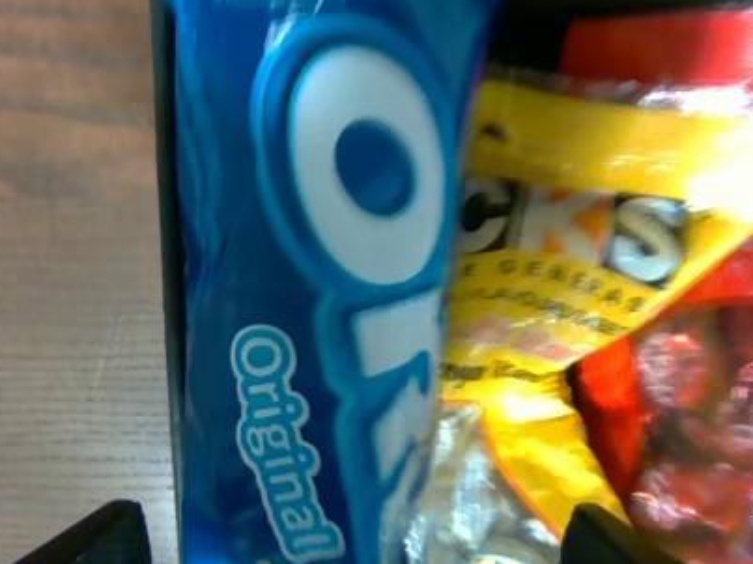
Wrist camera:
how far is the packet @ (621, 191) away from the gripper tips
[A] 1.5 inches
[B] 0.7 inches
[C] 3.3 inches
C
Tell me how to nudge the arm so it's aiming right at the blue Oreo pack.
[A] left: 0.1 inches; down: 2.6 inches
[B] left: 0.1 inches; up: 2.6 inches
B
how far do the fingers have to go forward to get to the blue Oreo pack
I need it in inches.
0.6 inches
